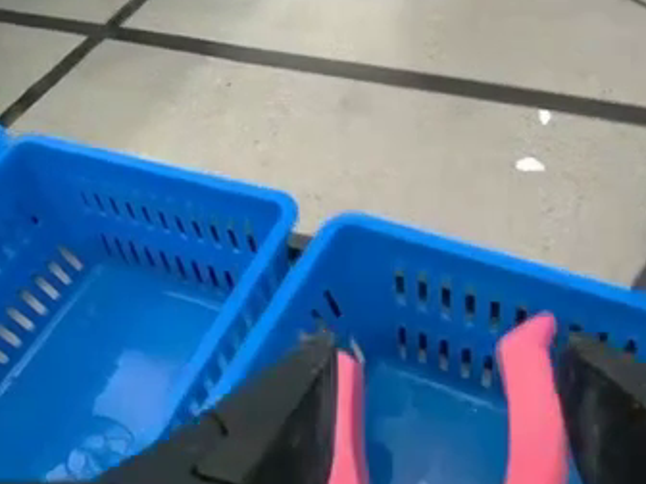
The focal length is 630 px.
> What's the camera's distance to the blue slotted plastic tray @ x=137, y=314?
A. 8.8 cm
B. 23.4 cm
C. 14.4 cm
B
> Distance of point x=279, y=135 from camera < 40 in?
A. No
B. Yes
A
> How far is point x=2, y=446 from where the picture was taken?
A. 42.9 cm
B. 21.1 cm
B
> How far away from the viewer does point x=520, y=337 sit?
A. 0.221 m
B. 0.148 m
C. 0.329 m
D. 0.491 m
B
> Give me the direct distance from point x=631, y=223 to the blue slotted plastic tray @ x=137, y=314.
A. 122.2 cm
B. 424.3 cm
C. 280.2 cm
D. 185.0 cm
A
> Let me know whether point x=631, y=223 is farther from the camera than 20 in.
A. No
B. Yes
B
